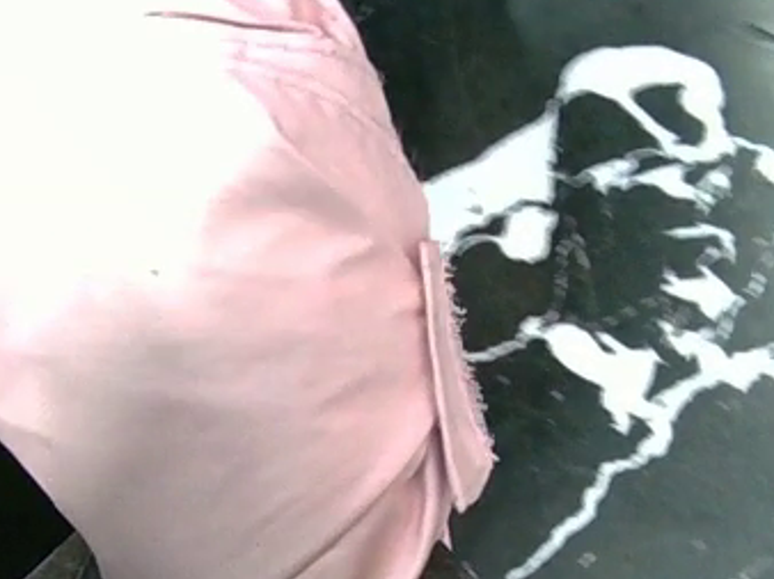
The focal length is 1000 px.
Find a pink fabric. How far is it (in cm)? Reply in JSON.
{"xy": [72, 101], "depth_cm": 9.9}
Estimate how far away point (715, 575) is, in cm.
15.4
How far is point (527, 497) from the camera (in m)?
0.158
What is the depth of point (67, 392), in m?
0.104
